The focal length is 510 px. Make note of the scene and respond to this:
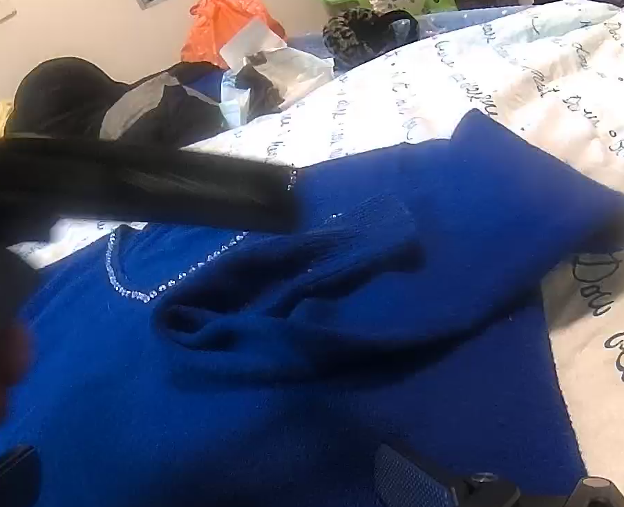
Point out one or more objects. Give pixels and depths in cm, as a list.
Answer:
- blue sweater (251, 403): 18.7 cm

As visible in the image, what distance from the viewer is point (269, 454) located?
16.2cm

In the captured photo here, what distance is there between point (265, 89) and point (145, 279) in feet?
1.687

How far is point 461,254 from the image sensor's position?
8.27 inches

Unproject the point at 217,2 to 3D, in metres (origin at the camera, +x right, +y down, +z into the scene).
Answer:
(-0.263, -0.810, 1.489)

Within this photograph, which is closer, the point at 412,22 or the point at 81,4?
the point at 412,22

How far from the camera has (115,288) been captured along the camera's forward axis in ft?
1.136

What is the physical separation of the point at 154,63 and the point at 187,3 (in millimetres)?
325

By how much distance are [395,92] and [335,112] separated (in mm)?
68

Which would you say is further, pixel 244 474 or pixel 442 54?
pixel 442 54

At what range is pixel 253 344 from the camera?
0.680 ft

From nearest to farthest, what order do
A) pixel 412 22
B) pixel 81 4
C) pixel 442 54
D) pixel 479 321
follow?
pixel 479 321 < pixel 442 54 < pixel 412 22 < pixel 81 4

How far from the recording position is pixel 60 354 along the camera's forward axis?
28.7 cm

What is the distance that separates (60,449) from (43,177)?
0.511 ft

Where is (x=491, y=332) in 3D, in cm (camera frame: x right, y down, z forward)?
(6.5, 2.6, 17.5)

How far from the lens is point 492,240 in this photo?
20.5cm

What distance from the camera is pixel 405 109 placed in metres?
0.453

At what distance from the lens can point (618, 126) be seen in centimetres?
28.8
